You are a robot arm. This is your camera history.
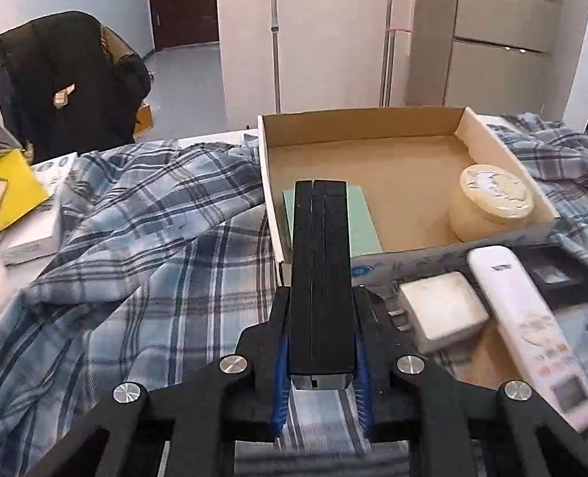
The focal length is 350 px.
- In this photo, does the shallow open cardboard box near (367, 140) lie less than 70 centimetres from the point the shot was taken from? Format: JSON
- {"estimate": true}
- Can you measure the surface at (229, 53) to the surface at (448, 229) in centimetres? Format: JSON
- {"estimate_cm": 156.1}
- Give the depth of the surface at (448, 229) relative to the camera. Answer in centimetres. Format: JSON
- {"estimate_cm": 28.8}
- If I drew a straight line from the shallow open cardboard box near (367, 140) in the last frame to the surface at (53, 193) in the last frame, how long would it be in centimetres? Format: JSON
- {"estimate_cm": 35.1}
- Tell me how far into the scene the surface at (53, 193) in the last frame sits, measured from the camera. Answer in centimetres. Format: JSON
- {"estimate_cm": 31.4}
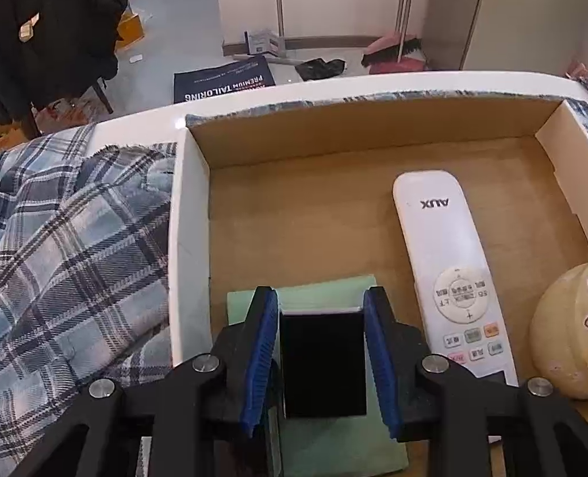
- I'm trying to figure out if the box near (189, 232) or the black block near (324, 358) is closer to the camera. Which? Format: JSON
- {"estimate": "black block"}
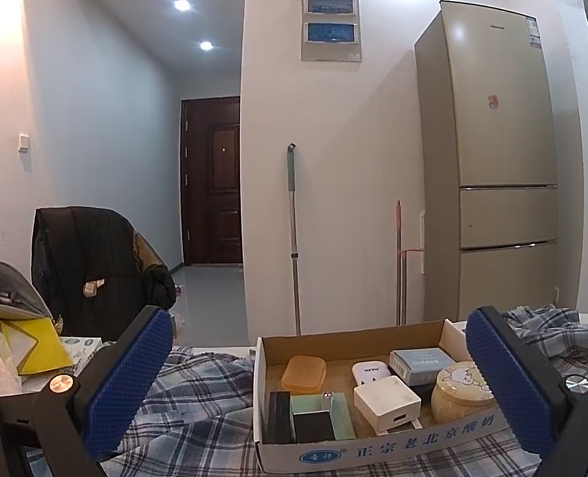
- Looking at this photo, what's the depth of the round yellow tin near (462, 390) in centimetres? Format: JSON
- {"estimate_cm": 26.4}
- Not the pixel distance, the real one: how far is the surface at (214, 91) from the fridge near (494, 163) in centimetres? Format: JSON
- {"estimate_cm": 386.8}
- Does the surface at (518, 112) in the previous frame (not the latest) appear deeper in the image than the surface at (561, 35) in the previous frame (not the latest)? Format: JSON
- {"estimate": false}
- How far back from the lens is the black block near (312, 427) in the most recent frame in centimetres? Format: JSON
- {"estimate_cm": 25.8}
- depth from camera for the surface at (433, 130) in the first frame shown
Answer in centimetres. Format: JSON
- {"estimate_cm": 37.2}
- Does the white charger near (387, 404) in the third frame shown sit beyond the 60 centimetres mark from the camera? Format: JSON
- {"estimate": false}
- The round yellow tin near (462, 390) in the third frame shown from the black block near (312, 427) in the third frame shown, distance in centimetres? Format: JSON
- {"estimate_cm": 13.2}
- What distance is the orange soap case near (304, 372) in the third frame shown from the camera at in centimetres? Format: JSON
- {"estimate_cm": 36.8}
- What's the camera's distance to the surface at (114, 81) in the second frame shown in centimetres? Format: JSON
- {"estimate_cm": 148.8}
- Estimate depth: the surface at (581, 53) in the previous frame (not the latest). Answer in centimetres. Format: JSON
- {"estimate_cm": 107.8}
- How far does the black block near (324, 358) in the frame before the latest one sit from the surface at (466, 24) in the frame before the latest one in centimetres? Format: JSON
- {"estimate_cm": 132.1}
